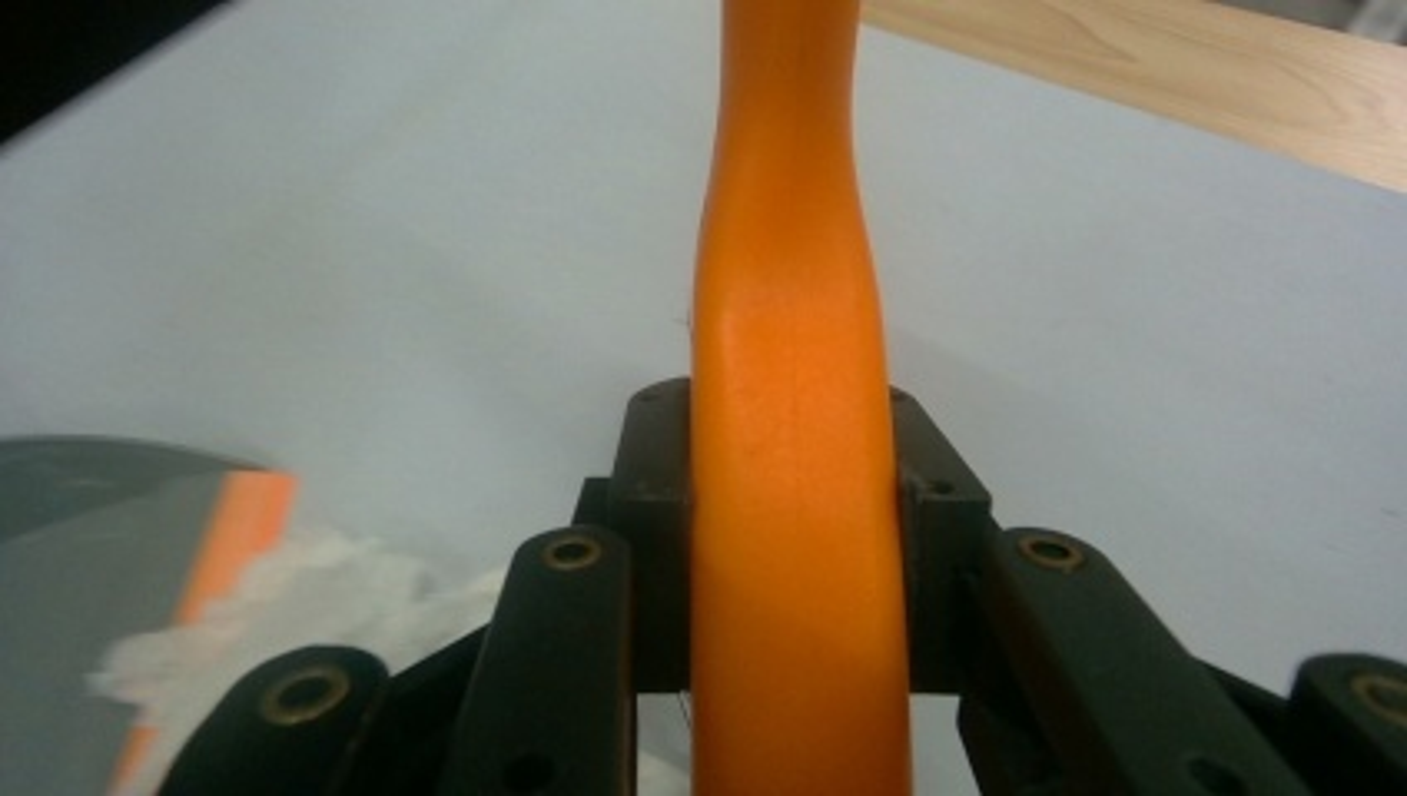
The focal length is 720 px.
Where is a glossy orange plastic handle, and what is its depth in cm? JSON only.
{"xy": [798, 688], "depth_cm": 7.2}
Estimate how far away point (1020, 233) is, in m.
0.21
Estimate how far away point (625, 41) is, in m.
0.29
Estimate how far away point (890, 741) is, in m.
0.07
